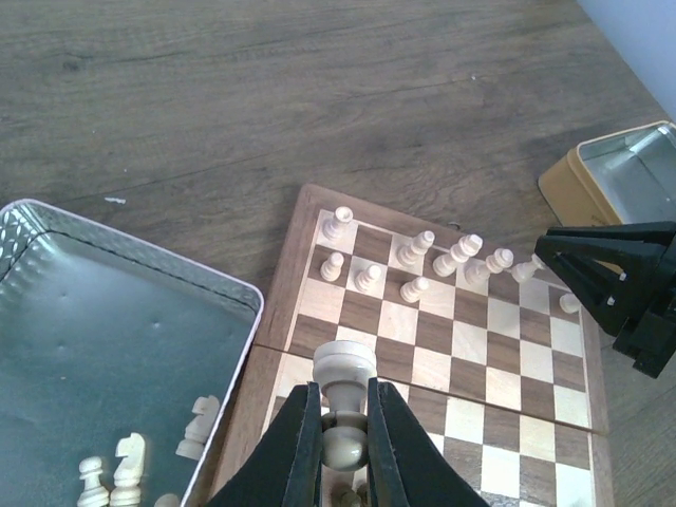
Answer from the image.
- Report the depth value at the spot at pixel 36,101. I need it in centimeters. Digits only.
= 34.2
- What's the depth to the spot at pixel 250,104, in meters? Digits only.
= 0.401
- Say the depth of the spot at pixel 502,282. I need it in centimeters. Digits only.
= 36.2
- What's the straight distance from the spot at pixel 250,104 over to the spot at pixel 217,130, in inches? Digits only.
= 1.9
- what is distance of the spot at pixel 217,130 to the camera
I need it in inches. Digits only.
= 14.9
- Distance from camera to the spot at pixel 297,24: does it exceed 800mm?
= no
